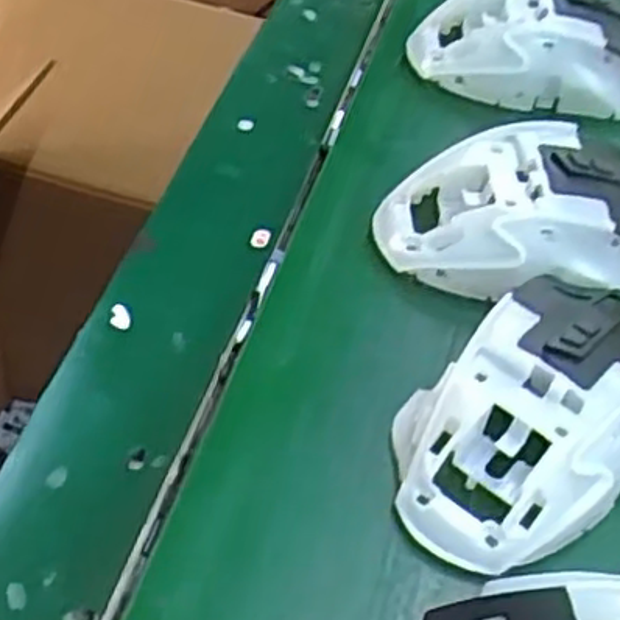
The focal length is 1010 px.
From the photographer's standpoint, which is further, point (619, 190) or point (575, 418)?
point (619, 190)

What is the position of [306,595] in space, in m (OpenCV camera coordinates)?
(-0.001, 0.084, 0.295)

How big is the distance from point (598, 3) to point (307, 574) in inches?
10.87

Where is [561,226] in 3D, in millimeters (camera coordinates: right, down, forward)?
(87, -29, 351)

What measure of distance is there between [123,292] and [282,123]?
11.0 cm

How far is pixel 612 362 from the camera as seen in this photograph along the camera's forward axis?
0.309 metres

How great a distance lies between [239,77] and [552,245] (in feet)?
0.547

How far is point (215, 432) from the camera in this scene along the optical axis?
0.332 meters

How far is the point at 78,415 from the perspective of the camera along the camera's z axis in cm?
32.0

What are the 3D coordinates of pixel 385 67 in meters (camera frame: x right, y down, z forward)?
(0.034, -0.109, 0.455)

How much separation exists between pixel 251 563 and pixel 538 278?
5.47 inches

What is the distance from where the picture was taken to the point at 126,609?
11.25 inches

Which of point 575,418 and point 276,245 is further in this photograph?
point 276,245

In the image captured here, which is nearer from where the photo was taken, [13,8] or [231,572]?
[231,572]

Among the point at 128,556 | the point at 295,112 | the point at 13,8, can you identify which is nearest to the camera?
the point at 128,556

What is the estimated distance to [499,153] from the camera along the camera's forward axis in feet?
1.213

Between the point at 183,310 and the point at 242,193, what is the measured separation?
0.060m

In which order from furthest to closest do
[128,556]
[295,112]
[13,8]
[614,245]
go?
[13,8] > [295,112] > [614,245] > [128,556]

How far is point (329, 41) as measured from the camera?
45.1 centimetres

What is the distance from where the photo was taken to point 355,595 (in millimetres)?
294

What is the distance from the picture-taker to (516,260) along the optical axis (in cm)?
35.0

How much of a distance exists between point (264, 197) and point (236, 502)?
123 mm

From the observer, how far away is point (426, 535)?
29.9cm
